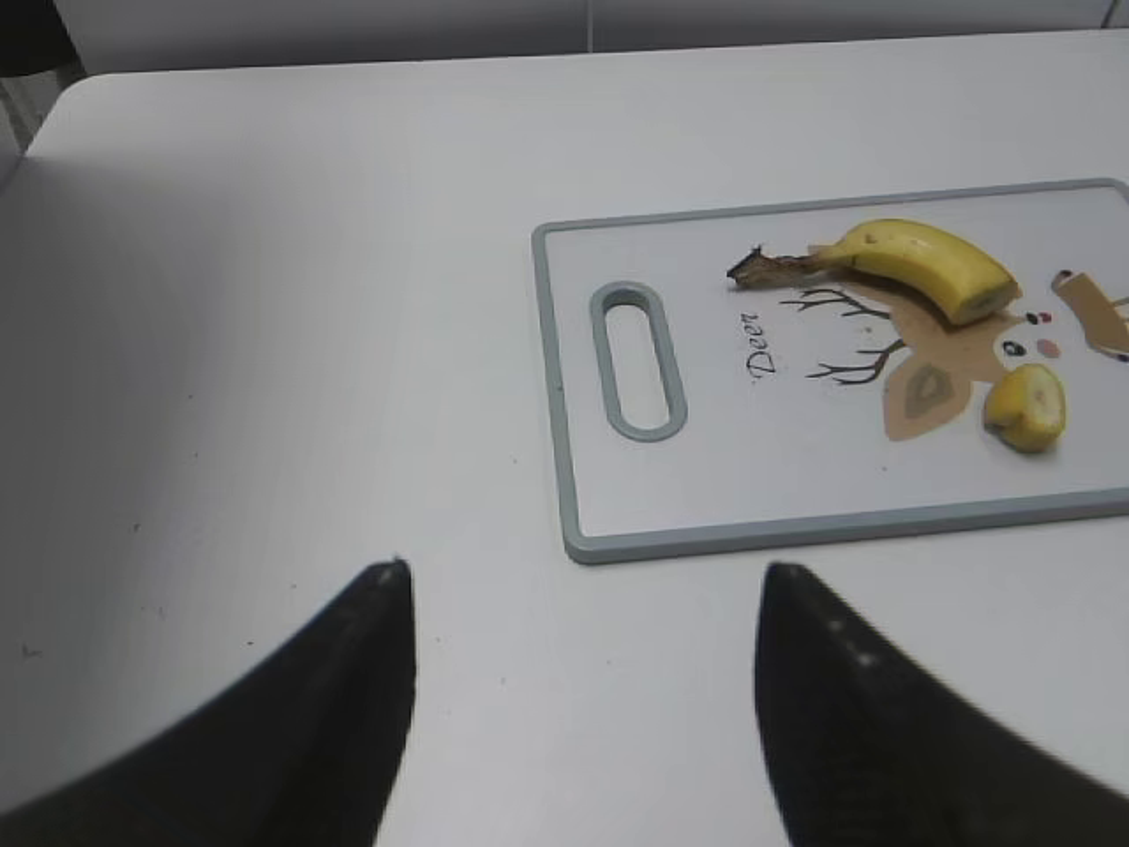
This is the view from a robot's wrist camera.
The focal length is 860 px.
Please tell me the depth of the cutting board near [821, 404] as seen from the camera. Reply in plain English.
Relative to the camera, the cutting board near [821, 404] sits at a depth of 16.9 in.
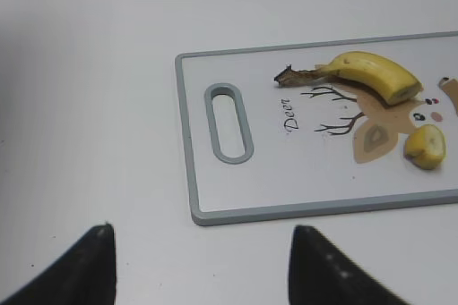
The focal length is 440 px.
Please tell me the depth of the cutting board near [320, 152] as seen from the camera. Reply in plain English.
Relative to the camera, the cutting board near [320, 152] sits at a depth of 16.7 in.
